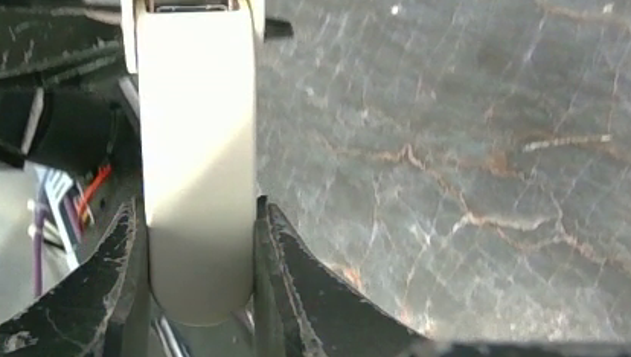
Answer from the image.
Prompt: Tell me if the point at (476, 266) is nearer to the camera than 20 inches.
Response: yes

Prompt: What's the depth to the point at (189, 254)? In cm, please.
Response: Around 10.8 centimetres.

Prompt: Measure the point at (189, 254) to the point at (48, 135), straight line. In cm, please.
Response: About 36.1 centimetres.

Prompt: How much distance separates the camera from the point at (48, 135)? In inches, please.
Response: Close to 16.9 inches.

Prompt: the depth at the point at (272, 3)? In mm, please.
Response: Roughly 421 millimetres from the viewpoint.

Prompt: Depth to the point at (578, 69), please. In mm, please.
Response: 291 millimetres, roughly.

